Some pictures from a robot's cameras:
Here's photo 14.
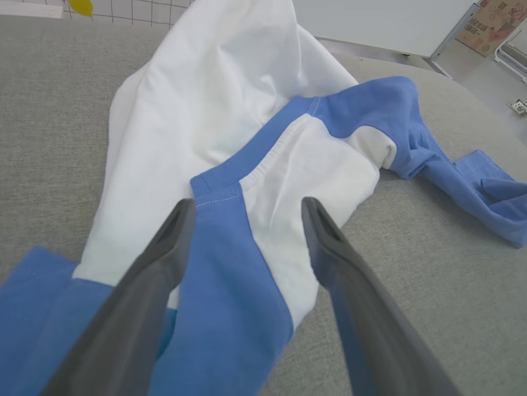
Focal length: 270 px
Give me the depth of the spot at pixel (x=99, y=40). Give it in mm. 219
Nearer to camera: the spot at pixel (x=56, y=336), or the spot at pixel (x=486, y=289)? spot at pixel (x=56, y=336)
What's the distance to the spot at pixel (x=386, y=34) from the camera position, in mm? 1183
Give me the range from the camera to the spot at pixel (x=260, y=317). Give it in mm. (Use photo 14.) 136
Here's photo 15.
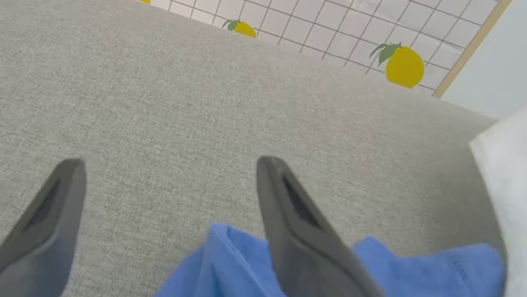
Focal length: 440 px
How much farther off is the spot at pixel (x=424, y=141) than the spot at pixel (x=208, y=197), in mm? 140
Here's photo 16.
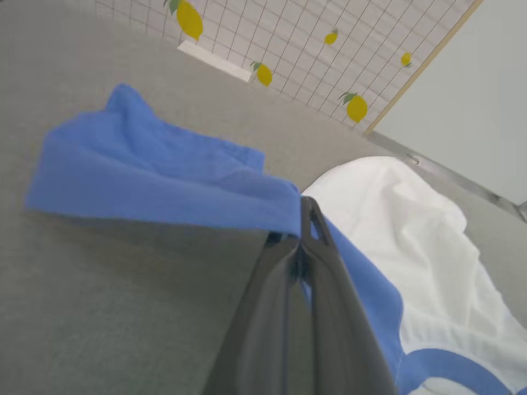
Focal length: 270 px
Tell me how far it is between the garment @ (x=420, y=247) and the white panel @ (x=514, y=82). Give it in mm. 1087
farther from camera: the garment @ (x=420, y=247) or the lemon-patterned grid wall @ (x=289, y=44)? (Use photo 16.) lemon-patterned grid wall
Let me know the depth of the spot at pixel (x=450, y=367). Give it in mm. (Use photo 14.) 184
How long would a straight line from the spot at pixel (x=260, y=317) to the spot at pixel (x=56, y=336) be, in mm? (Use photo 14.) 90
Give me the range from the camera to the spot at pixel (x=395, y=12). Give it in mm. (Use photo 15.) 912
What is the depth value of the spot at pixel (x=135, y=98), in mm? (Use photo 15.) 267
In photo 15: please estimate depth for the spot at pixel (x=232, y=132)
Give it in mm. 277
